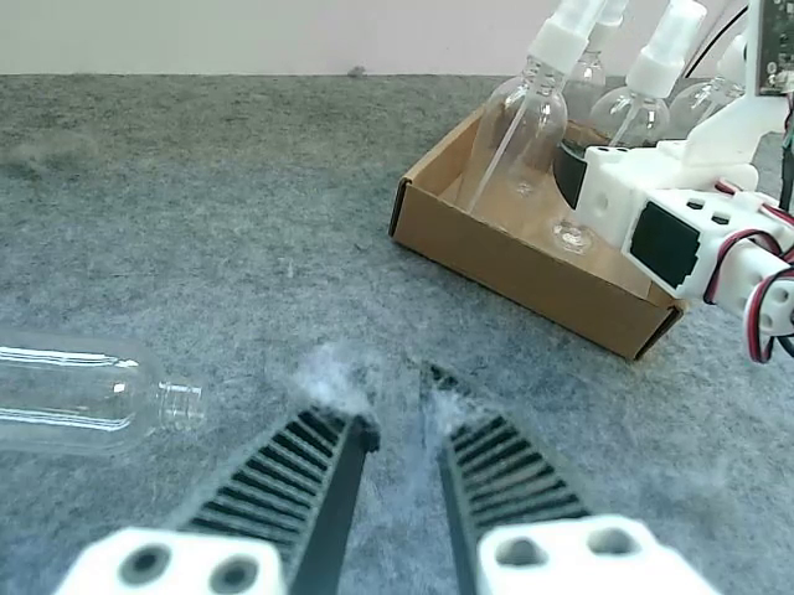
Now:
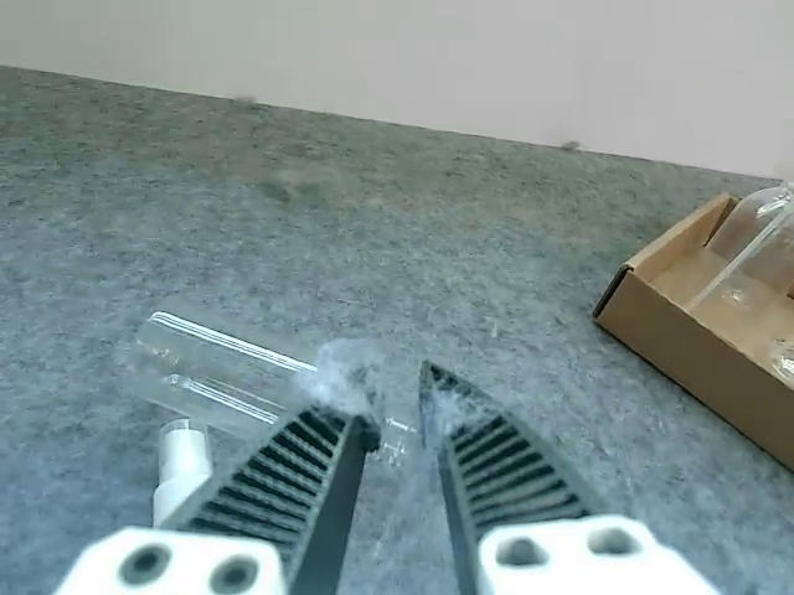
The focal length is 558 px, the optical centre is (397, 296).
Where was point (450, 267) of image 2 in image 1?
[239, 215]
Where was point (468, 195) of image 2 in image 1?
[252, 138]
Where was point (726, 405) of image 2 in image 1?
[515, 290]
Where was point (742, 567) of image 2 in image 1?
[543, 429]
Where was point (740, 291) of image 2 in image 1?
[525, 185]
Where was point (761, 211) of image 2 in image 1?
[507, 102]
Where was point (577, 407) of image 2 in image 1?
[382, 325]
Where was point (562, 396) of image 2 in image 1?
[366, 318]
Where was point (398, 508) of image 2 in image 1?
[204, 471]
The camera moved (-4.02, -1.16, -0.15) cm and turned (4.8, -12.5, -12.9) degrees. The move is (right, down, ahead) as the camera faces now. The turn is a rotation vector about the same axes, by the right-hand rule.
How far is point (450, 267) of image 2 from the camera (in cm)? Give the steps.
Match in image 1: (239, 215)
Lens distortion: small
Without the rotation = (239, 215) rotated by (-4.8, 12.5, 12.9) degrees = (380, 246)
Disparity in x = 380 - 450 = -70 px
Pixels from centre = 380 - 397 = -17 px
Depth = (focal length * move right - pixels from centre * move ahead) / disparity = (558 * (-4.02) - (-17) * (-0.15)) / (-70) = (-2243.16 - 2.55) / (-70) = -2245.71 / (-70) = 32.1 cm
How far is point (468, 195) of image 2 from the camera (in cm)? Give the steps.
Match in image 1: (252, 138)
Lens distortion: small
Without the rotation = (252, 138) rotated by (-4.8, 12.5, 12.9) degrees = (409, 177)
Disparity in x = 409 - 468 = -59 px
Pixels from centre = 409 - 397 = 12 px
Depth = (focal length * move right - pixels from centre * move ahead) / disparity = (558 * (-4.02) - 12 * (-0.15)) / (-59) = (-2243.16 - (-1.8)) / (-59) = -2241.36 / (-59) = 38.0 cm
